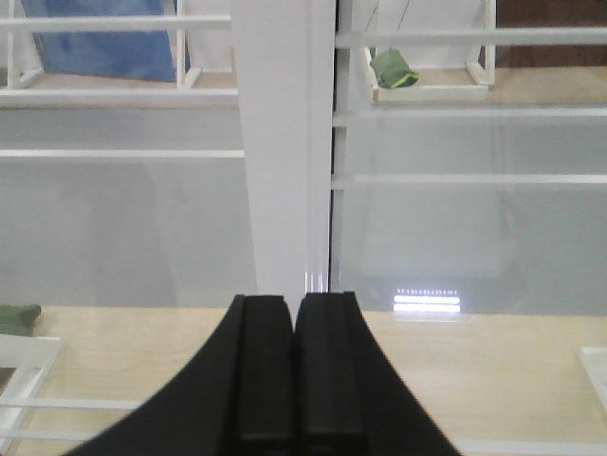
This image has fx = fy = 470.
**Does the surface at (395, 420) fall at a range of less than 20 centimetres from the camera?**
Yes.

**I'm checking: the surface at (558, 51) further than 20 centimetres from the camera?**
Yes.

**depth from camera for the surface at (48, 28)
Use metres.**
About 0.410 metres.

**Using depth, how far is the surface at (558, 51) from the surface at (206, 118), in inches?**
About 12.7 inches.

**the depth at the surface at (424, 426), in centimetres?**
About 7.2 centimetres.

